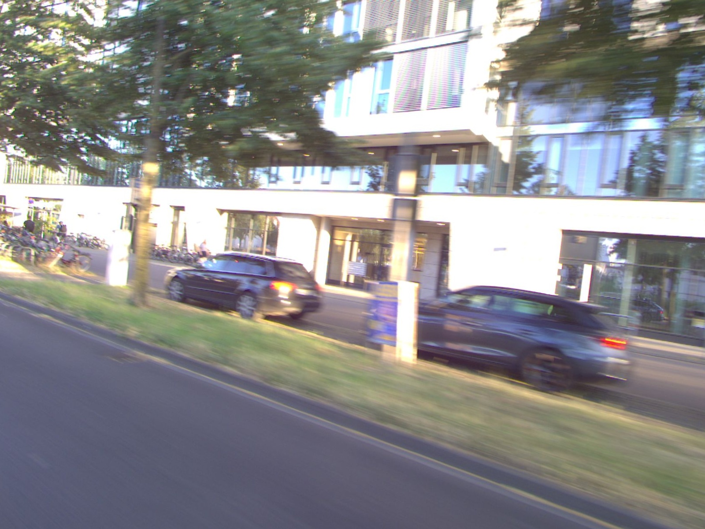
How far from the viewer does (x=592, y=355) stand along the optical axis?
6017 millimetres

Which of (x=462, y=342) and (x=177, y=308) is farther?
(x=177, y=308)

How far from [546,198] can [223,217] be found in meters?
20.1

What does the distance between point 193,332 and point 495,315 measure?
4879 millimetres

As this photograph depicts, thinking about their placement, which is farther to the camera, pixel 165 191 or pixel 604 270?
pixel 165 191

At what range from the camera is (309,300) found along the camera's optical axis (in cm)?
979

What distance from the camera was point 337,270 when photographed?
26.7 metres

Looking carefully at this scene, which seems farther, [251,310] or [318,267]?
[318,267]

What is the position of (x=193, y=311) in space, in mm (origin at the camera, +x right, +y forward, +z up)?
(-3426, 9591, -979)

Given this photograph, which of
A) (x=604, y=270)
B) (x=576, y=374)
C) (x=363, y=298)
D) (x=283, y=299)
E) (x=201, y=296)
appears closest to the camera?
(x=576, y=374)

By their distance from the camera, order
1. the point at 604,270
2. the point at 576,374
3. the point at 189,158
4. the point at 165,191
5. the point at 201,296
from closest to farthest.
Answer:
the point at 576,374, the point at 201,296, the point at 189,158, the point at 604,270, the point at 165,191

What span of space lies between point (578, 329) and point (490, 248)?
40.0 feet

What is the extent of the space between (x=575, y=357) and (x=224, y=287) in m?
7.35

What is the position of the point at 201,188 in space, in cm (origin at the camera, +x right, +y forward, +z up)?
(-993, 2956, 482)

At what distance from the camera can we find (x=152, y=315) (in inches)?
309

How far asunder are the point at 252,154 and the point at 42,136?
9.06 meters

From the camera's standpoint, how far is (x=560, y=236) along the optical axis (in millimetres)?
16632

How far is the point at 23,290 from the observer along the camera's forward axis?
9289mm

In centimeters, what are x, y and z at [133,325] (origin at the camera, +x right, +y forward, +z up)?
(-335, 687, -91)

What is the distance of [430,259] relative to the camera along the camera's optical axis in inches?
863

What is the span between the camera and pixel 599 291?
16.0 metres

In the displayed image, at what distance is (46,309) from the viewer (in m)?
8.04

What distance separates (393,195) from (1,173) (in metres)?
11.5
